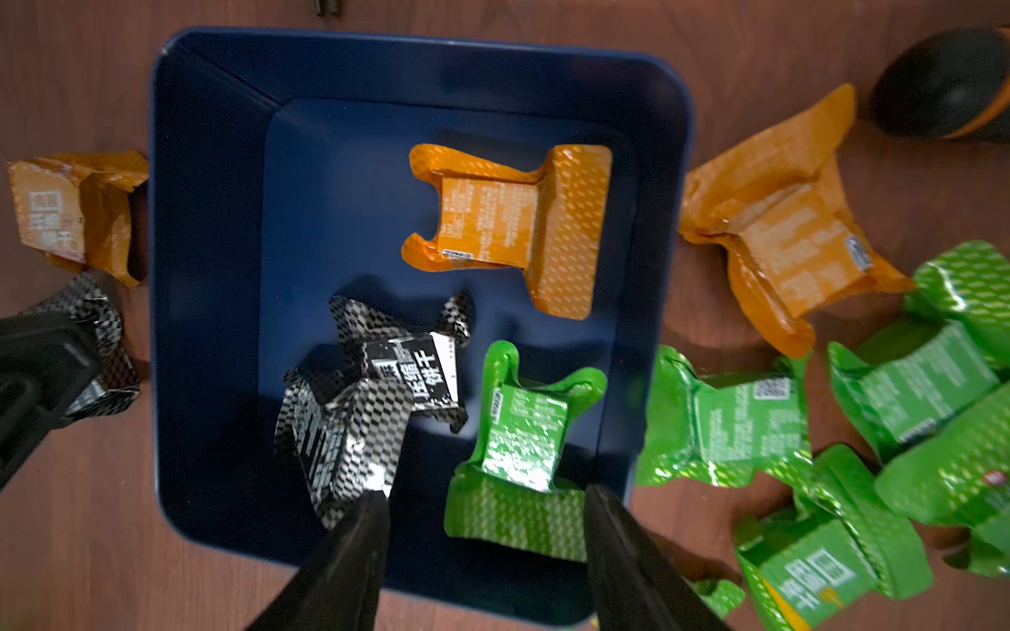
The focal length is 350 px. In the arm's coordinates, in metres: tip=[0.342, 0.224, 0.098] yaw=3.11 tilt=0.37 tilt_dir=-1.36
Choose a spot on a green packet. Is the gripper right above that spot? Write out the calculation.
Green packet: at (525, 432)
Going straight down, the gripper lands at: (508, 416)
Gap right in the image ≈ 0.008 m
Gap up in the image ≈ -0.006 m
Image right, in the arm's axes = (cos(yaw), sin(yaw)) = (cos(3.11), sin(3.11)) = (-1.000, 0.032)
Image up, in the arm's axes = (-sin(yaw), cos(yaw)) = (-0.032, -1.000)
Move = gap right × image right + gap up × image up = 0.008 × (-1.000, 0.032) + (-0.006) × (-0.032, -1.000) = (-0.008, 0.006) m
Goal = tip + move = (0.342, 0.224) + (-0.008, 0.006) = (0.334, 0.230) m
Length of the move = √((-0.008)² + 0.006²) = 0.010 m
Lined up (within 0.02 m)? 0.010 < 0.02, so yes
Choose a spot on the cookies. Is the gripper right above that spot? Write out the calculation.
Cookies: at (507, 219)
Going straight down, the gripper lands at: (508, 416)
Gap right in the image ≈ -0.001 m
Gap up in the image ≈ 0.082 m
Image right, in the arm's axes = (cos(yaw), sin(yaw)) = (cos(3.11), sin(3.11)) = (-1.000, 0.032)
Image up, in the arm's axes = (-sin(yaw), cos(yaw)) = (-0.032, -1.000)
Move = gap right × image right + gap up × image up = -0.001 × (-1.000, 0.032) + 0.082 × (-0.032, -1.000) = (-0.002, -0.082) m
Goal = tip + move = (0.342, 0.224) + (-0.002, -0.082) = (0.340, 0.142) m
Length of the move = √((-0.002)² + (-0.082)²) = 0.082 m
Lined up (within 0.02 m)? 0.082 ≥ 0.02, so no
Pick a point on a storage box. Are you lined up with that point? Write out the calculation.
Storage box: at (208, 274)
Going straight down, the gripper lands at: (508, 416)
Gap right in the image ≈ -0.135 m
Gap up in the image ≈ 0.060 m
Image right, in the arm's axes = (cos(yaw), sin(yaw)) = (cos(3.11), sin(3.11)) = (-1.000, 0.032)
Image up, in the arm's axes = (-sin(yaw), cos(yaw)) = (-0.032, -1.000)
Move = gap right × image right + gap up × image up = -0.135 × (-1.000, 0.032) + 0.060 × (-0.032, -1.000) = (0.133, -0.064) m
Goal = tip + move = (0.342, 0.224) + (0.133, -0.064) = (0.475, 0.160) m
Length of the move = √(0.133² + (-0.064)²) = 0.148 m
Lined up (within 0.02 m)? 0.148 ≥ 0.02, so no
